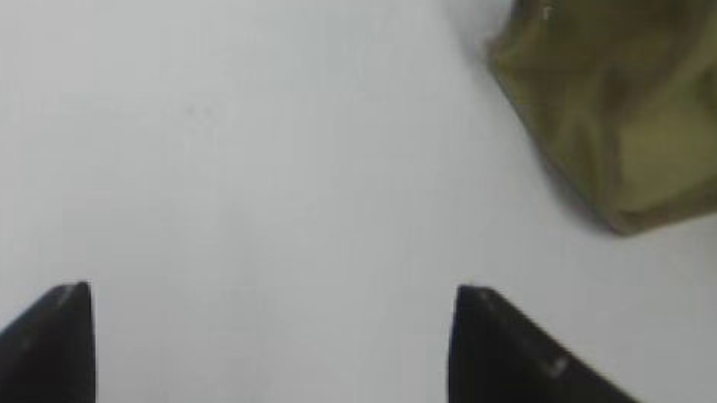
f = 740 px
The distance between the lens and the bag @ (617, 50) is 40.4 cm.
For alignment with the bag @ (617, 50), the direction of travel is right.
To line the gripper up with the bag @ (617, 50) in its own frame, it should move 19.0 cm to the right and 2.7 cm down.
